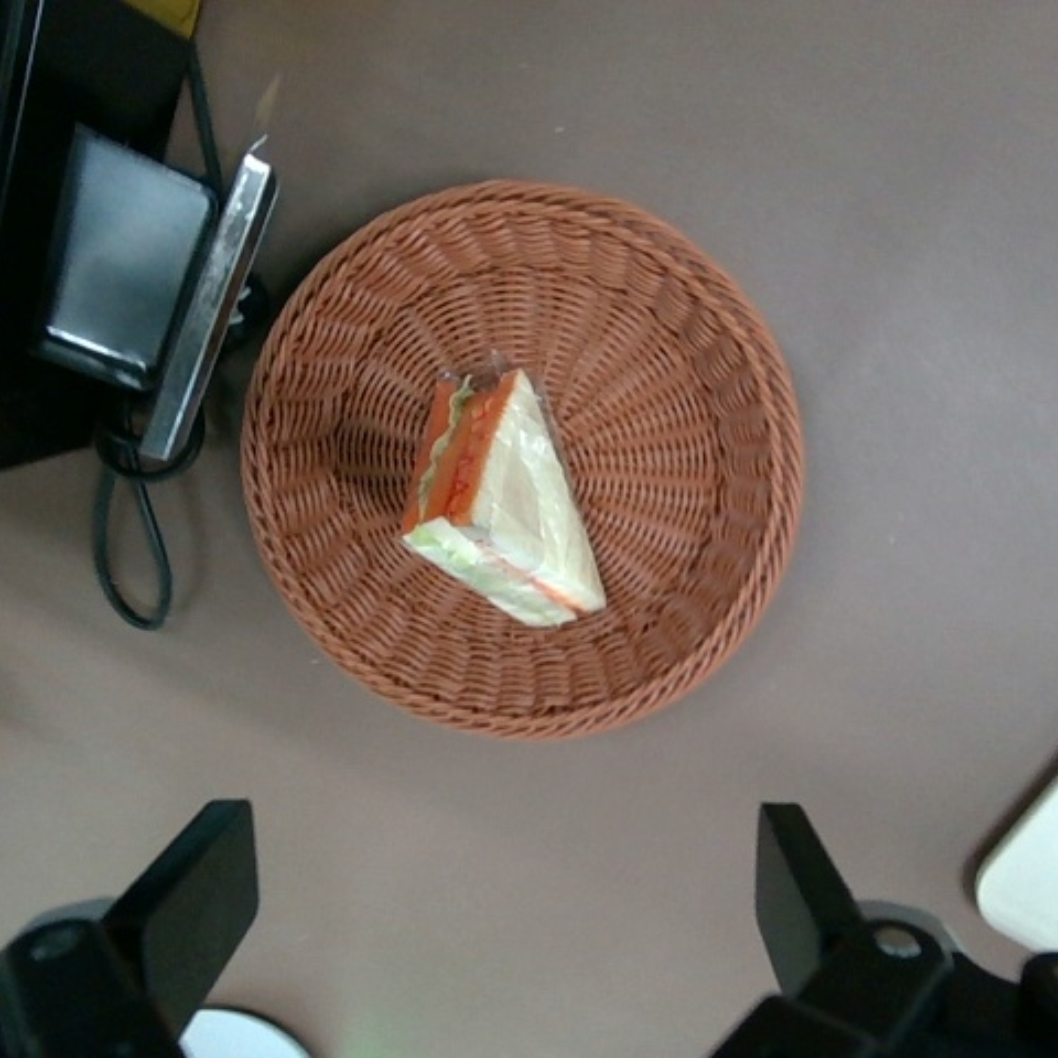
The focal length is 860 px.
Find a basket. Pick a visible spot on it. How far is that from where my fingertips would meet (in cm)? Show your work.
Where the fingertips would meet: pixel (513, 814), depth ≈ 16.3 cm
Basket: pixel (724, 441), depth ≈ 47.0 cm
Ahead = object depth − fingertip depth = 47.0 − 16.3 = 30.7 cm
Right of the fingertips ≈ 9.3 cm
Down from the fingertips ≈ -10.7 cm
Straight-line distance = √(ahead² + right² + down²) = √(30.7² + 9.3² + (-10.7)²) = 33.8 cm
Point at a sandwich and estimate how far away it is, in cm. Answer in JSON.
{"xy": [501, 497], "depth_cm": 39.2}
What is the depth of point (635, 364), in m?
0.461
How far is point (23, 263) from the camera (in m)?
0.385
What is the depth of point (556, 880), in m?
0.572
